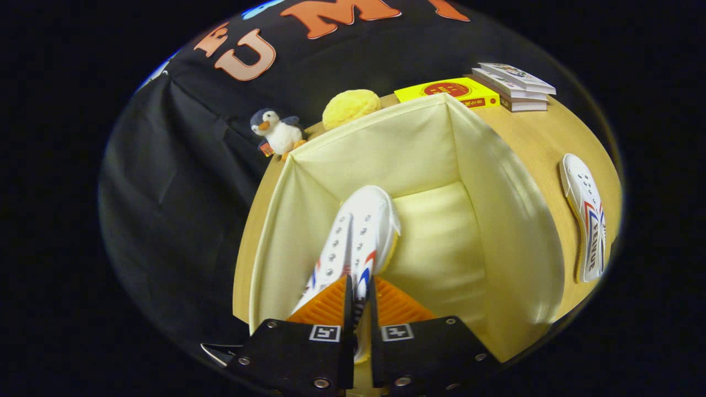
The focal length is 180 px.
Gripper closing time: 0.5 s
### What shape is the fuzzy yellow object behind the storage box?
It is rounded, like a ball.

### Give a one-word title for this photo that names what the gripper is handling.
Shoe

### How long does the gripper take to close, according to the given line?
The gripper takes 0.5 s to close.

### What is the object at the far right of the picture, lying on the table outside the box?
A white sneaker

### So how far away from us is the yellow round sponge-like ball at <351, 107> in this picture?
The depth is 36.9 centimetres.

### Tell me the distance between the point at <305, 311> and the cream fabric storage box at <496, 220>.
Best guess: 15.0 centimetres.

